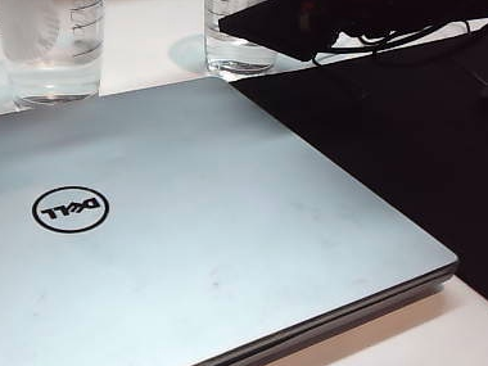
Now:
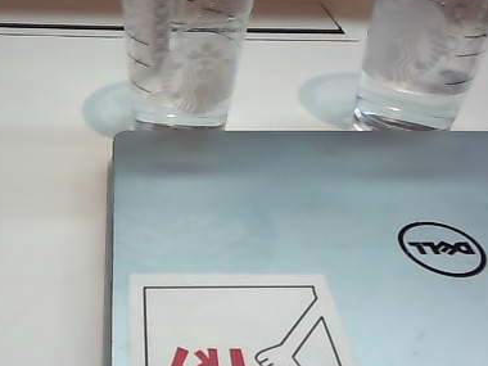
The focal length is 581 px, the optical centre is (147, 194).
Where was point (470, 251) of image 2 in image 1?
[96, 204]
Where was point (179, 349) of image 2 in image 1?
out of view
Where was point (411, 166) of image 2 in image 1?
[53, 138]
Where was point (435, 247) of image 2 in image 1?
[66, 209]
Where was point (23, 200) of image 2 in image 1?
out of view
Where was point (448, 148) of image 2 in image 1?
[88, 114]
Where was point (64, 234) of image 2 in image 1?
out of view
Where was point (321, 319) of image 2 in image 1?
out of view
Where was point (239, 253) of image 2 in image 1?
out of view
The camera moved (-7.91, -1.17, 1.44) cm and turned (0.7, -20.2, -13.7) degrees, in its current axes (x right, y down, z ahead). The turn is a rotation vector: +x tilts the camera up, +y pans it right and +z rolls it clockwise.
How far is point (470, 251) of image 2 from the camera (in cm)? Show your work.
In image 1: (96, 204)
Lens distortion: small
With the camera's turn undone = (96, 204) rotated by (-0.7, 20.2, 13.7) degrees = (301, 224)
Disparity in x = 301 - 470 = -169 px
Pixels from centre = 301 - 147 = 154 px
Depth = (focal length × move right - pixels from centre × move ahead) / disparity = (581 × (-7.91) - 154 × 1.44) / (-169) = (-4595.71 - 221.76) / (-169) = -4817.47 / (-169) = 28.5 cm
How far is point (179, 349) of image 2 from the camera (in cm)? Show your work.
In image 1: out of view, so can't triangulate
Estimated depth ≈ 23.4 cm
